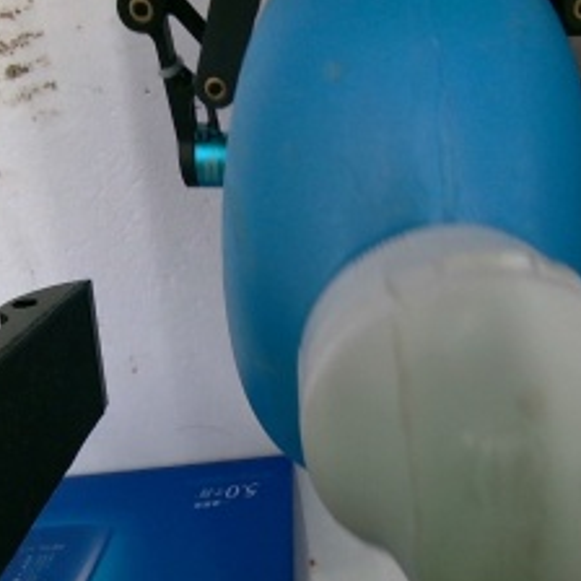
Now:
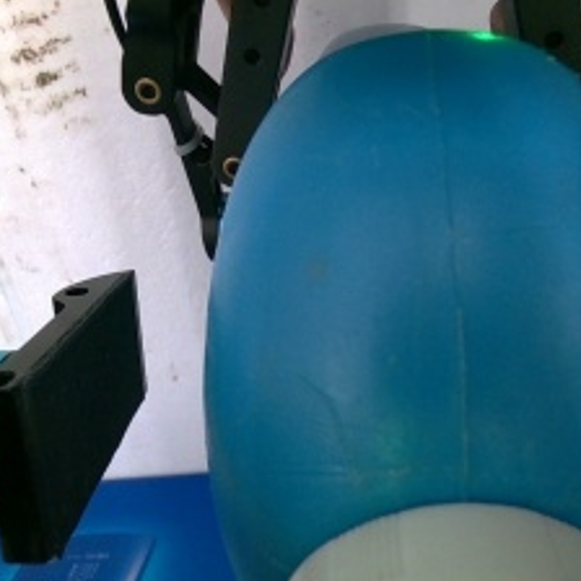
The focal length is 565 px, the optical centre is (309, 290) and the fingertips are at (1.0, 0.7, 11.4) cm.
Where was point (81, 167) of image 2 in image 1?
[48, 158]
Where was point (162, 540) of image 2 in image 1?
[119, 530]
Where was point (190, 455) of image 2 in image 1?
[147, 449]
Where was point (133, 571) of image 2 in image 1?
[90, 560]
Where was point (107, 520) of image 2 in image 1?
[62, 514]
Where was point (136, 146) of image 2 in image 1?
[104, 140]
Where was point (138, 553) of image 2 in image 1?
[95, 543]
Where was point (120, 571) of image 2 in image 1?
[77, 561]
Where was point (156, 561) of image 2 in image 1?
[114, 550]
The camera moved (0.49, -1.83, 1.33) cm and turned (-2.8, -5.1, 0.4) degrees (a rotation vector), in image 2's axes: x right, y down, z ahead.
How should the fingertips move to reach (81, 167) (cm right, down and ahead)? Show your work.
Same point in image 1: (48, 158)
Lens distortion: small
Corrected for the turn = (48, 158) rotated by (2.8, 5.1, -0.4) degrees = (103, 135)
Parallax in y = 135 - 167 = -32 px
Pixels from centre = 135 - 290 = -155 px
Depth = (focal length * move down - pixels from centre * move ahead) / parallax = (565 * (-1.83) - (-155) * 1.33) / (-32) = (-1033.95 - (-206.15)) / (-32) = -827.8 / (-32) = 25.9 cm
Right of the camera = (x - centre x) * depth / focal length = (81 - 309) * 25.9 / 565 = -10.5 cm
Down from the camera = (y - centre y) * depth / focal length = (167 - 290) * 25.9 / 565 = -5.6 cm
From the fingertips = (right, down, depth) - fingertips = (-10.5, -5.6, 25.9) - (1.0, 0.7, 11.4) = (-11.5, -6.3, 14.5) cm
Between the fingers? no
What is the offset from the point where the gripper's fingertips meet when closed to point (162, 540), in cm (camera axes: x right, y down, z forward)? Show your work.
Same point in image 1: (119, 530)
Lens distortion: small
Corrected for the turn = (119, 530) rotated by (2.8, 5.1, -0.4) degrees = (178, 494)
Parallax in y = 494 - 540 = -46 px
Pixels from centre = 494 - 290 = 204 px
Depth = (focal length * move down - pixels from centre * move ahead) / parallax = (565 * (-1.83) - 204 * 1.33) / (-46) = (-1033.95 - 271.32) / (-46) = -1305.27 / (-46) = 28.4 cm
Right of the camera = (x - centre x) * depth / focal length = (162 - 309) * 28.4 / 565 = -7.4 cm
Down from the camera = (y - centre y) * depth / focal length = (540 - 290) * 28.4 / 565 = 12.6 cm
From the fingertips = (right, down, depth) - fingertips = (-7.4, 12.6, 28.4) - (1.0, 0.7, 11.4) = (-8.4, 11.9, 17.0) cm
Between the fingers? no
